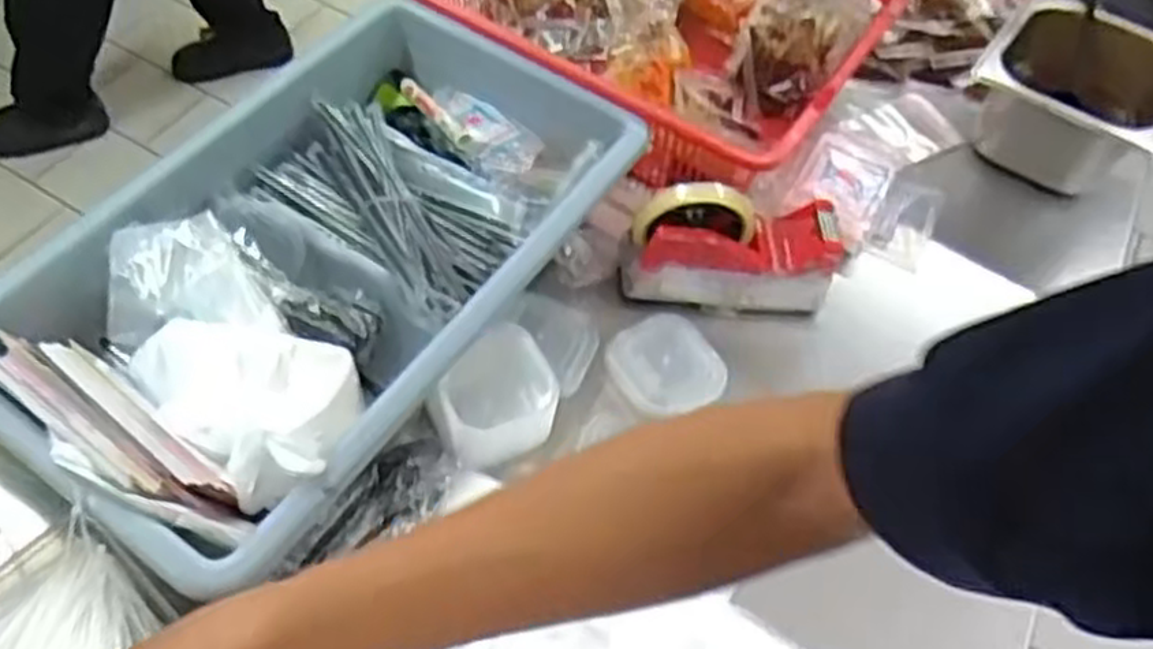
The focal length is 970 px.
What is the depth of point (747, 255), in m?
0.738
